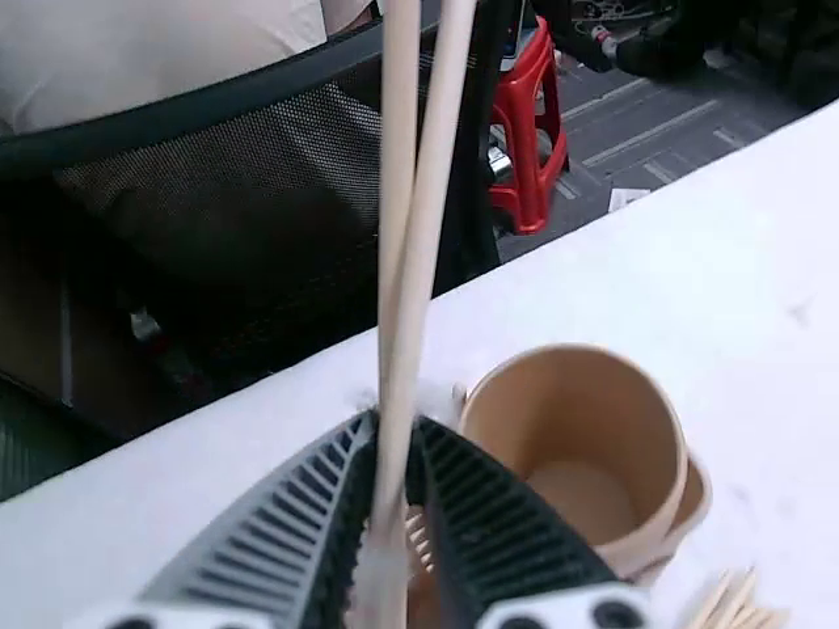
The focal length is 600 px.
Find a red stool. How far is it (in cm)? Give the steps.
Position in the image: (526, 197)
Edge pixels: (527, 232), (531, 41)
Span in pixels = √((531 - 527)² + (232 - 41)²) = 191 px
True span ≈ 33.3 cm
Depth = focal length · true span / span in pixels = 600 · 33.3 / 191 = 104.6 cm
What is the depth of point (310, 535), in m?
0.096
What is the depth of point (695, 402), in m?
0.355
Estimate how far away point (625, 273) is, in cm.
41.6
